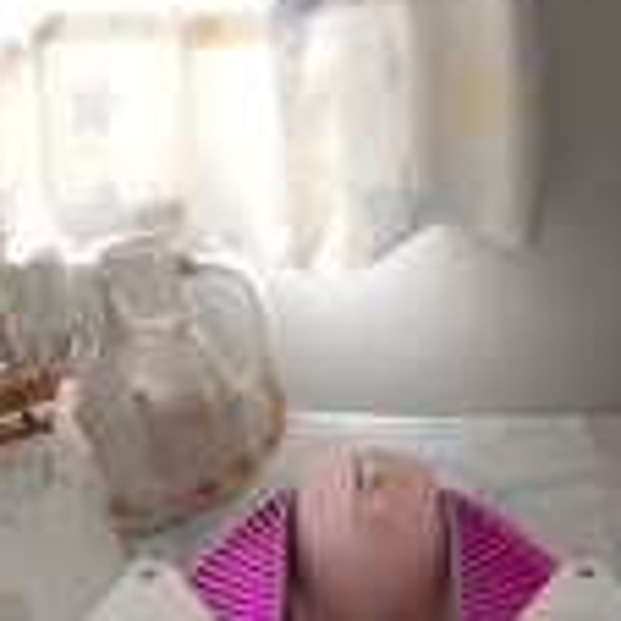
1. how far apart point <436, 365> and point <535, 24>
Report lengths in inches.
19.9 in
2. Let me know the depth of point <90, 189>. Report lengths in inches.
That's 24.9 in.
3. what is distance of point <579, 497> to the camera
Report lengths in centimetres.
34.7 cm.
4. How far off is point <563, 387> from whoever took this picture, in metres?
Point <563, 387> sits about 0.677 m away.
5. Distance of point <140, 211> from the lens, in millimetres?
I'd say 697 mm.
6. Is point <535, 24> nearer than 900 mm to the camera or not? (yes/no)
Yes
